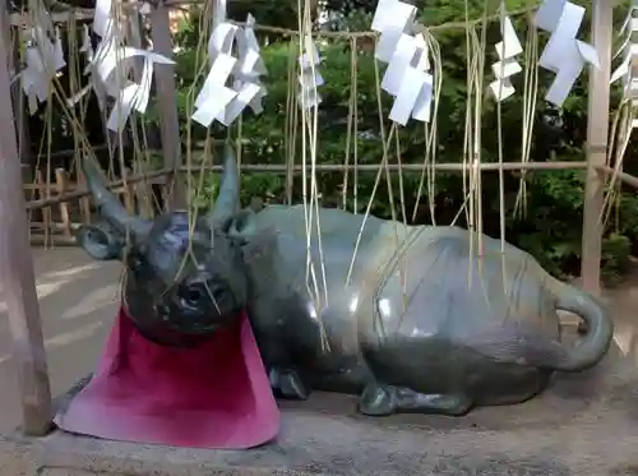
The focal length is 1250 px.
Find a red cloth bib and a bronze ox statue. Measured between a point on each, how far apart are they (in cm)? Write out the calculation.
Red cloth bib: pixel (178, 393), depth ≈ 345.8 cm
Bronze ox statue: pixel (346, 309), depth ≈ 343.2 cm
Gap in the image plane ≈ 52.1 cm
Depth gap = 345.8 − 343.2 = 2.6 cm
Straight-line distance = √(gap in the image plane² + depth gap²) = √(52.1² + 2.6²) = 52.2 cm
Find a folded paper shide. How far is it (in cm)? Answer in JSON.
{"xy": [41, 59], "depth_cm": 334.0}
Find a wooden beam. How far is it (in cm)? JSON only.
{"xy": [397, 169], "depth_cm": 387.3}
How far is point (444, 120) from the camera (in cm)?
546.4
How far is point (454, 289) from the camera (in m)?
3.375
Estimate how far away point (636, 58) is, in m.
3.190
